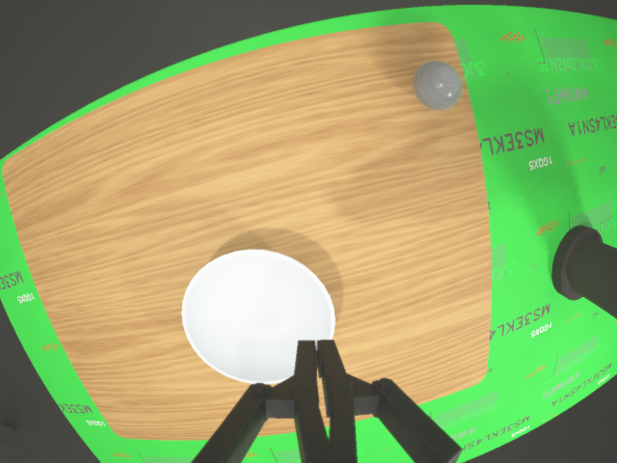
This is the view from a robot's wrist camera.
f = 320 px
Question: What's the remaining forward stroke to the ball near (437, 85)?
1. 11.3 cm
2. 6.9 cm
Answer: 1

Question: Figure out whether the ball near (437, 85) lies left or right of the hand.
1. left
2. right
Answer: 2

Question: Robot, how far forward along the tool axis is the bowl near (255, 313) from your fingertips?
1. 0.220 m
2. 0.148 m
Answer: 2

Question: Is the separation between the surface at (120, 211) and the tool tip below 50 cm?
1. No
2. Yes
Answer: 2

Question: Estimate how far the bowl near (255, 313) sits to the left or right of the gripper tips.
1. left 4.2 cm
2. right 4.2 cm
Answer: 1

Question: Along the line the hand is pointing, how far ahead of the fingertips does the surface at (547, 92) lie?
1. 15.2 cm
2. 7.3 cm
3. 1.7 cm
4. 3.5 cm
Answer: 1

